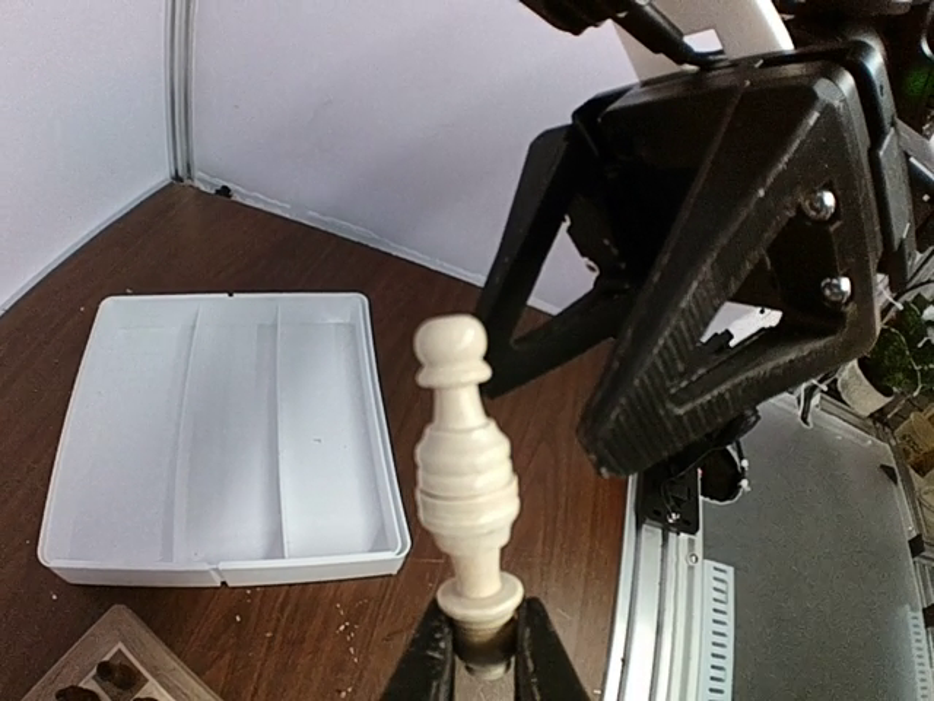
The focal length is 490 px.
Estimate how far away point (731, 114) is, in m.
0.079
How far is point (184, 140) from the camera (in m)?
0.608
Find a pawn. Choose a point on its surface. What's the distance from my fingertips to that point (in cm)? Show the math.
Where the fingertips would meet: pixel (485, 619), depth ≈ 9.3 cm
Pawn: pixel (469, 485), depth ≈ 7.3 cm
Forward = object depth − fingertip depth = 7.3 − 9.3 = -2.0 cm
Right of the fingertips ≈ -0.3 cm
Down from the fingertips ≈ -3.5 cm
Total distance = √(forward² + right² + down²) = √((-2.0)² + (-0.3)² + (-3.5)²) = 4.0 cm
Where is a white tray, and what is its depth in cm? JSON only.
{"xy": [225, 456], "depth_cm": 36.4}
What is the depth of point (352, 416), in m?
0.426
